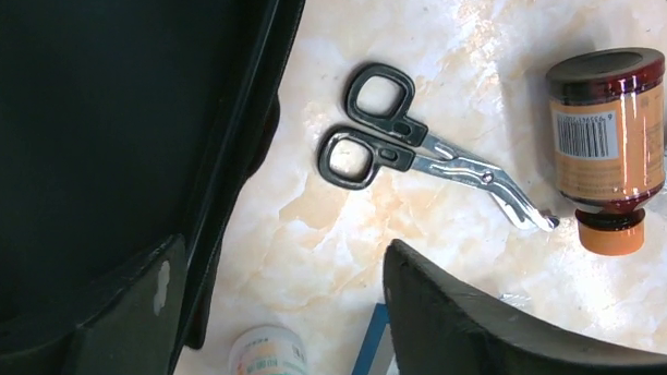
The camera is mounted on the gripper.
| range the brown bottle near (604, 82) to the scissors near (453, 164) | 74 mm |
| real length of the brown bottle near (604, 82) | 102 mm |
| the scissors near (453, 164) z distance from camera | 246 mm |
